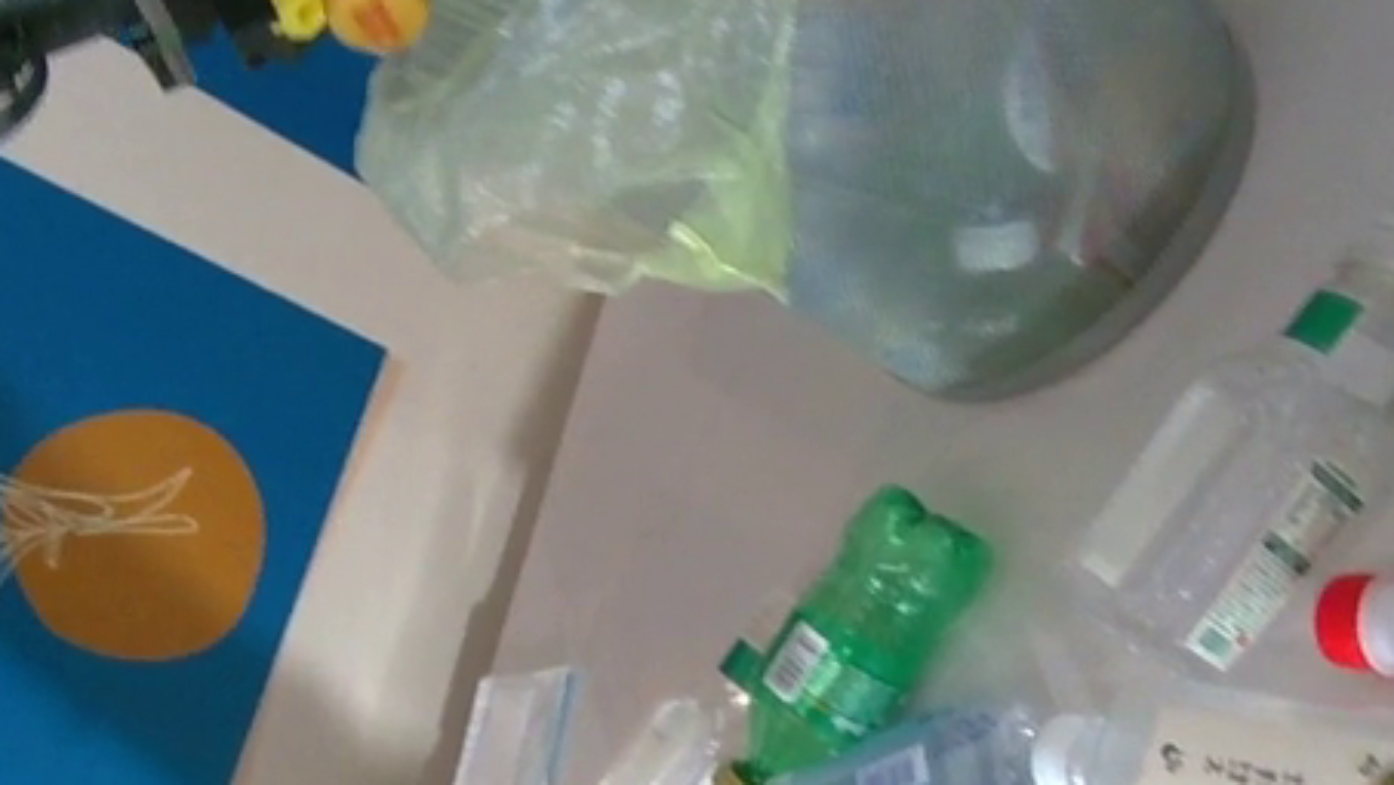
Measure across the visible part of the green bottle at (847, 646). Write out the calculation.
True span ≈ 14.8 cm
Edge pixels: (732, 772), (959, 524)
Apparent span = sqrt((959 - 732)^2 + (772 - 524)^2) = 336 px
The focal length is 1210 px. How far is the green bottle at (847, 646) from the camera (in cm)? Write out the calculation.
Depth = focal length * true span / apparent span = 1210 * 14.8 / 336 = 53.3 cm
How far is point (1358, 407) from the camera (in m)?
0.385
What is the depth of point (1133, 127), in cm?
45.2
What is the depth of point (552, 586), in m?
0.828
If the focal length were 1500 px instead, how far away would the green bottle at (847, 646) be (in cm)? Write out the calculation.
Depth = focal length * true span / apparent span = 1500 * 14.8 / 336 = 66.1 cm
